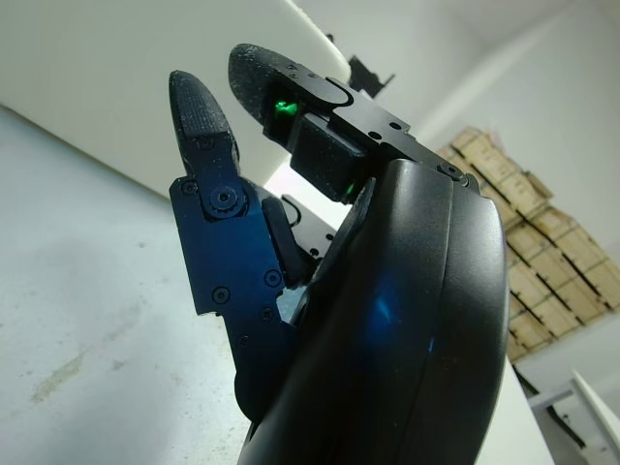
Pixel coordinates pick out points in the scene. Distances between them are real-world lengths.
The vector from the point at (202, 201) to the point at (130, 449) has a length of 14 centimeters.
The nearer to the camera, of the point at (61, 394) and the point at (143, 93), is the point at (61, 394).
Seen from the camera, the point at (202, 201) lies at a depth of 7 centimeters.
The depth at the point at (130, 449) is 13 centimeters.
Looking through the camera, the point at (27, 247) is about 16 centimeters away.
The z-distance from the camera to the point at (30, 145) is 21 centimeters.
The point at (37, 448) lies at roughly 11 centimeters from the camera.
